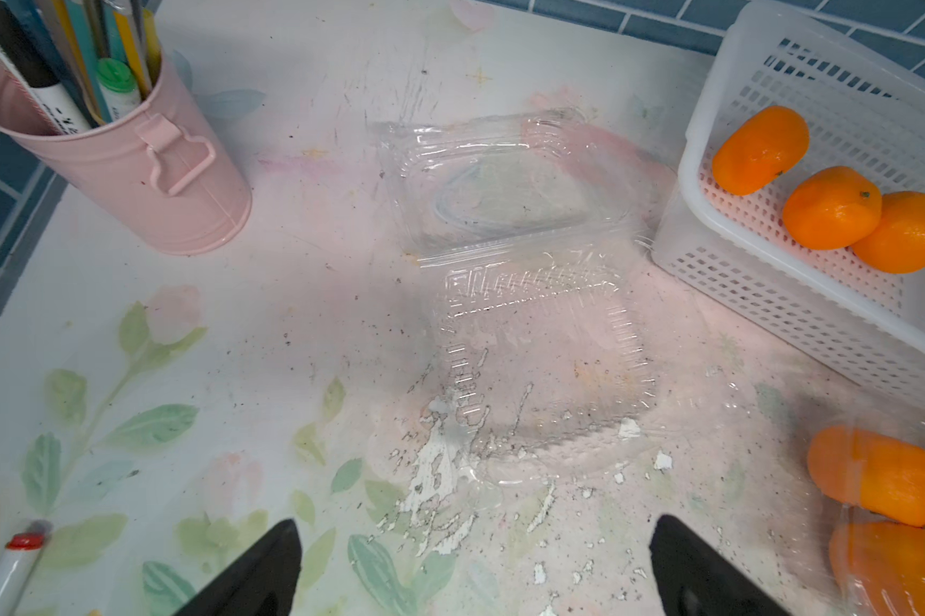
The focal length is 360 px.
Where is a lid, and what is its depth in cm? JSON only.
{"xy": [496, 179], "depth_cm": 35.8}
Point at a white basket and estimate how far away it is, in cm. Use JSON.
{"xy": [888, 126], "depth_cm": 34.8}
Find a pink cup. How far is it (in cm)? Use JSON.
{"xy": [151, 166], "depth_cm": 22.0}
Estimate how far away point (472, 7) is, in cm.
43.1
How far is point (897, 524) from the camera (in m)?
0.259
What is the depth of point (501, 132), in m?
0.378
